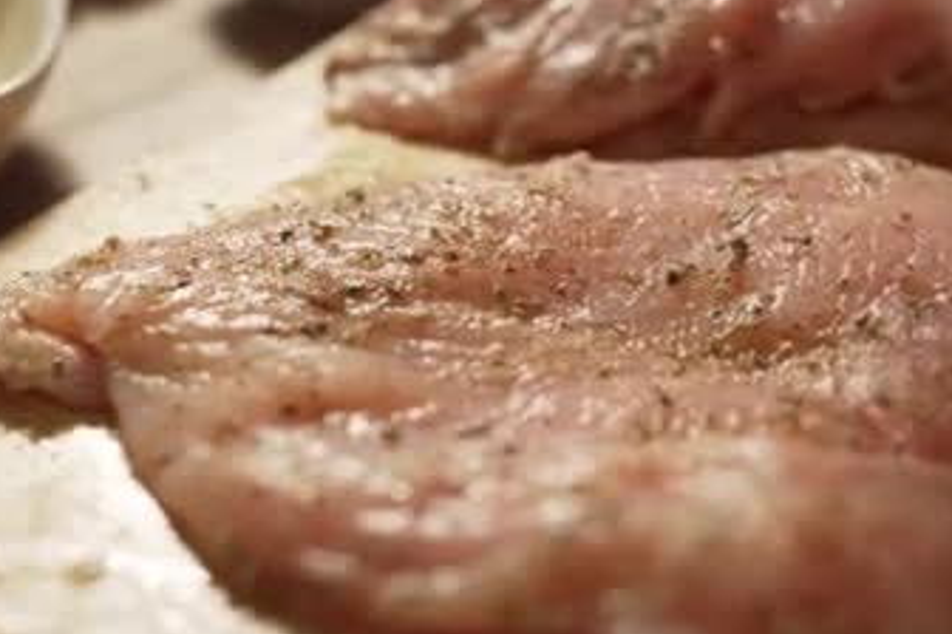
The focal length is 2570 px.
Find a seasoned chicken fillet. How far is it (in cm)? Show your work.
Position in the image: (661, 41)
Endpoints: (332, 52), (939, 35)
Size in pixels = sqrt((939 - 332)**2 + (52 - 35)**2) = 607 px
True size ~ 14.2 cm
Depth = focal length * true size / size in pixels = 2570 * 14.2 / 607 = 60.1 cm
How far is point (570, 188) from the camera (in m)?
0.54
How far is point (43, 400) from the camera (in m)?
0.51
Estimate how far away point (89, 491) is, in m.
0.49
